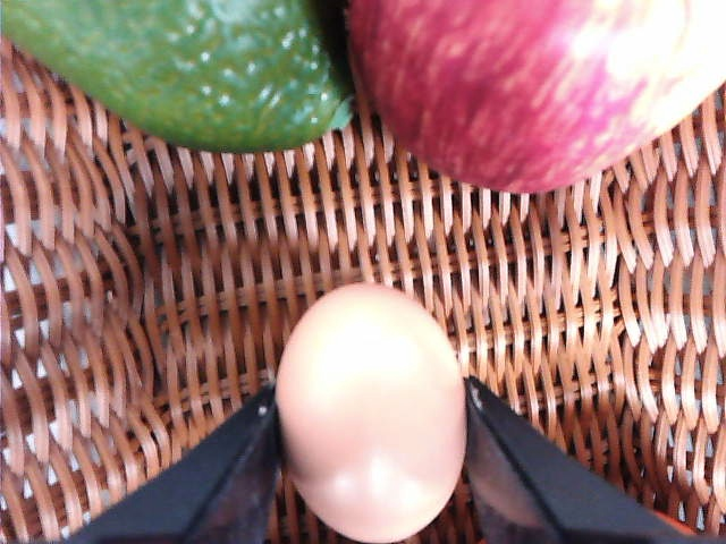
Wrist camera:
Which is closer: point (x=683, y=283), point (x=462, y=105)?
Answer: Point (x=462, y=105)
Can you estimate how far point (x=683, y=283) is from point (x=114, y=93) (cm)?
Answer: 13.1 centimeters
Where along the depth axis is point (x=114, y=93), counting from the camera (cm)?
Answer: 9.1 centimeters
Point (x=596, y=319) — depth (cm)?
Answer: 14.5 centimeters
